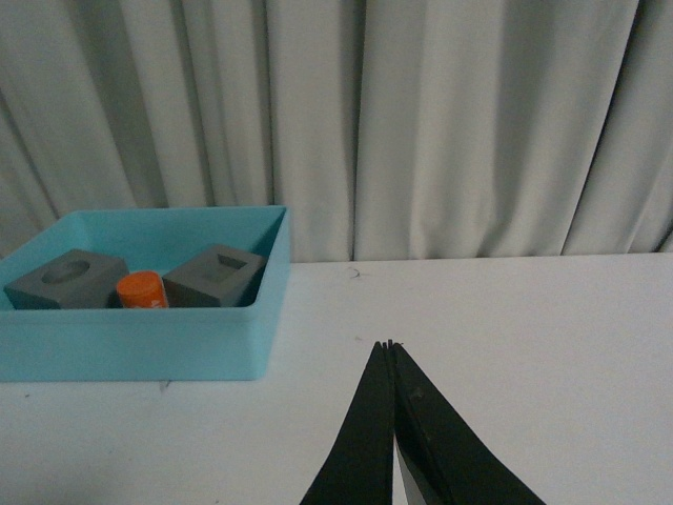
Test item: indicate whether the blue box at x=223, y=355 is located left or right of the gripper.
left
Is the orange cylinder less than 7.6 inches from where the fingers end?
no
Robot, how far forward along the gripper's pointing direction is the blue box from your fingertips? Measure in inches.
approximately 9.2 inches
